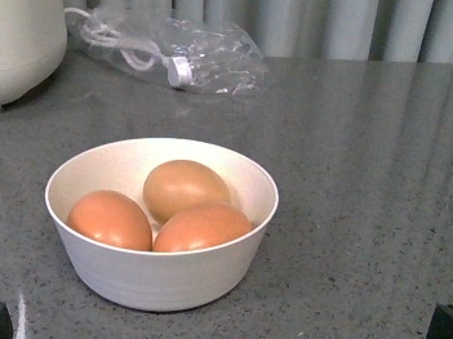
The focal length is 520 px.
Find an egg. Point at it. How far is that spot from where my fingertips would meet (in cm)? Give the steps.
Where the fingertips would meet: pixel (209, 317), depth: about 10.0 cm
Egg: pixel (106, 215), depth: about 25.4 cm
Forward = object depth - fingertip depth = 25.4 - 10.0 = 15.4 cm
Right of the fingertips: about -3.8 cm
Down from the fingertips: about -1.6 cm
Straight-line distance = sqrt(forward^2 + right^2 + down^2) = sqrt(15.4^2 + (-3.8)^2 + (-1.6)^2) = 15.9 cm
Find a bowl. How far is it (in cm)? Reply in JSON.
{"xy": [143, 280], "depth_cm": 23.3}
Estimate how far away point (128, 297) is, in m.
0.24
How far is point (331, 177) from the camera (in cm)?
38.6
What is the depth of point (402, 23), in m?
0.68
